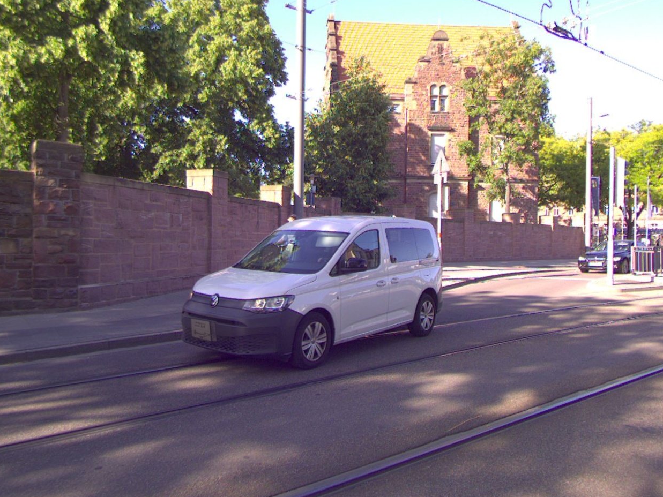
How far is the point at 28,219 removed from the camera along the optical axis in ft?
27.9

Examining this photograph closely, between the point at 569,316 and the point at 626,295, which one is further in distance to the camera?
the point at 626,295

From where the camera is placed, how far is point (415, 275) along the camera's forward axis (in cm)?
805

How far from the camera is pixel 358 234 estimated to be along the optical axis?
760cm

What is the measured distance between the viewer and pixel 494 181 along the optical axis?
39805 mm

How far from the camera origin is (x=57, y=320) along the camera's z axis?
25.4 ft

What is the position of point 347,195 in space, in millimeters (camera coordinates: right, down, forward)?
(726, -2437, 25226)

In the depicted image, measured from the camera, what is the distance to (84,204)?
9014 millimetres

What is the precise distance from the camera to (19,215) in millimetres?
8401

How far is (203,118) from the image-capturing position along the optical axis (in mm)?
31998

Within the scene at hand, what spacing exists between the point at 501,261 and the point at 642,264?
8197 millimetres

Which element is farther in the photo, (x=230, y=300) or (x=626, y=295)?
(x=626, y=295)

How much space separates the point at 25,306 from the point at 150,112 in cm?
3213

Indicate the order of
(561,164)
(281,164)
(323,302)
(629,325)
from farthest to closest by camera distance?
(561,164) > (281,164) > (629,325) > (323,302)

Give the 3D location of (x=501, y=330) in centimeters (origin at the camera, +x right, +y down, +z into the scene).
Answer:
(270, 125, 862)

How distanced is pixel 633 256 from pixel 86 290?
1798 centimetres

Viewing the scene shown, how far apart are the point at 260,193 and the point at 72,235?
8.30 m

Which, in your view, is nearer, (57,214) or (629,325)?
(57,214)

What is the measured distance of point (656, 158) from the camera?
173 feet

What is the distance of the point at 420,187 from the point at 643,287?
93.5ft

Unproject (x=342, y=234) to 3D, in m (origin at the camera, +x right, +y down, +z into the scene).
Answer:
(0.15, -0.20, 7.71)

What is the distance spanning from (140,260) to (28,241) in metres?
2.31

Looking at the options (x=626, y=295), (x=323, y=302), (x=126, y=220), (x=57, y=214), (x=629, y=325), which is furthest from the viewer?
(x=626, y=295)
